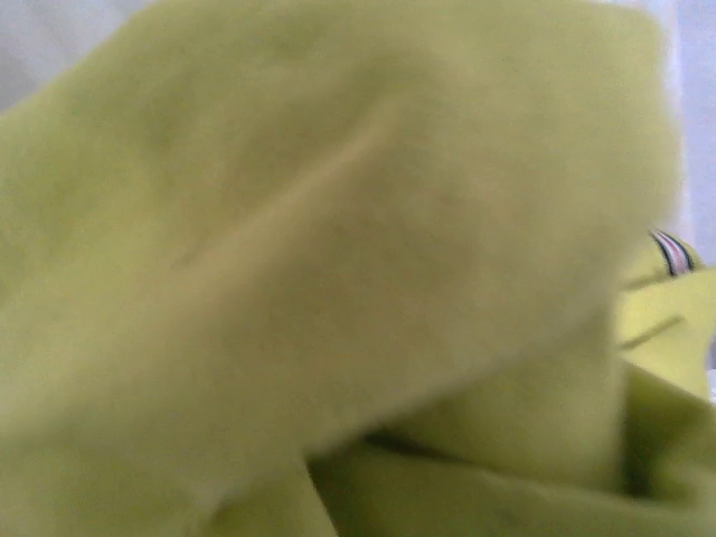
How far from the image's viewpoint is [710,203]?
1.159 ft

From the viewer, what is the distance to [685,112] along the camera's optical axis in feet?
0.989

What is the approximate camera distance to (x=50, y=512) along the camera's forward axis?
72 millimetres

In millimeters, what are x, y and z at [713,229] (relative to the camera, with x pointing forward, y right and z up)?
(369, 308, 36)

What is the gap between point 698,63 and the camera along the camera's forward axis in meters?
0.288

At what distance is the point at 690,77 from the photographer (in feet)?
0.956

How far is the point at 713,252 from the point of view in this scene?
38.1 centimetres

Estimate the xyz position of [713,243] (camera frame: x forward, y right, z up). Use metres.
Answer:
(0.376, 0.314, 0.025)

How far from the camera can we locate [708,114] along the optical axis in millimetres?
308

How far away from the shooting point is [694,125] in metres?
0.312

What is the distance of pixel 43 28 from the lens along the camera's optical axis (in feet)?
0.292
